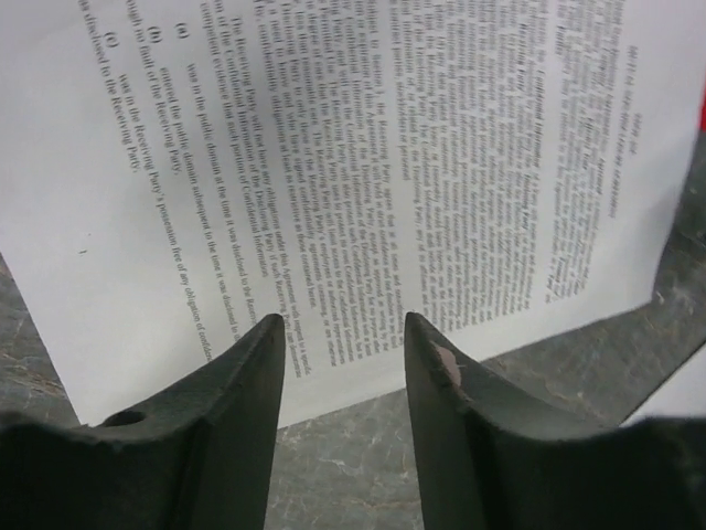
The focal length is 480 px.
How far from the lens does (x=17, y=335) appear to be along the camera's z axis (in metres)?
0.17

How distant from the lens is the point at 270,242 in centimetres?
19.0

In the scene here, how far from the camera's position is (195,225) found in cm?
17.8

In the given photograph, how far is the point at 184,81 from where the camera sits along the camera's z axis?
0.16m

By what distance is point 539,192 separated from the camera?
0.22 metres

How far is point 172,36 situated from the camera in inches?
6.07

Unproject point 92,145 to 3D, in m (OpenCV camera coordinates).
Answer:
(-0.087, -0.040, 0.157)

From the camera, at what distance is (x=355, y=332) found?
21.8cm

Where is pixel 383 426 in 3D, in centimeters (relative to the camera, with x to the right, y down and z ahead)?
(1.6, 8.3, 24.5)

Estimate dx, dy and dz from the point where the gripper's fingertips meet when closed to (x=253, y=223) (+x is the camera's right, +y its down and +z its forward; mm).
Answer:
(-35, -35, 36)

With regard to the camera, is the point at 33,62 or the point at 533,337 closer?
the point at 33,62

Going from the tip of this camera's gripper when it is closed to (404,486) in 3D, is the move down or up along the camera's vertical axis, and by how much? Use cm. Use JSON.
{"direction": "down", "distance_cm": 10.5}

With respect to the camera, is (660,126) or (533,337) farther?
(533,337)

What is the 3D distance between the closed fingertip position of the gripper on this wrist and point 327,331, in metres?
0.07

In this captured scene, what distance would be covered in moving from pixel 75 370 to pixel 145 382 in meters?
0.03

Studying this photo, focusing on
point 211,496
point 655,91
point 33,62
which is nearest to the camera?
point 211,496

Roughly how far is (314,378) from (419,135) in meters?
0.12

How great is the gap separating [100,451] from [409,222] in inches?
6.96

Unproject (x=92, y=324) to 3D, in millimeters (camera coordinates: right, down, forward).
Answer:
(-98, 22, 177)

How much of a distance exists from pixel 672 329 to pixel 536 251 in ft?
0.45

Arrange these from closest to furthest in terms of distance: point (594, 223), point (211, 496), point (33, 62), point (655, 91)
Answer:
point (211, 496) < point (33, 62) < point (655, 91) < point (594, 223)

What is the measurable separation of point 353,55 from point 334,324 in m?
0.11

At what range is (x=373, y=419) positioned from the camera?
0.24 meters

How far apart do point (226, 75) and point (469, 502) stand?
0.15m

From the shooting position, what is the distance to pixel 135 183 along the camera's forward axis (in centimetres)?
16.6

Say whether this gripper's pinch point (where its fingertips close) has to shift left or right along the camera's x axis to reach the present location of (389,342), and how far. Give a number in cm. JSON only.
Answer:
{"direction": "right", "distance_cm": 2.1}

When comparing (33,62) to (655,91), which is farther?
(655,91)
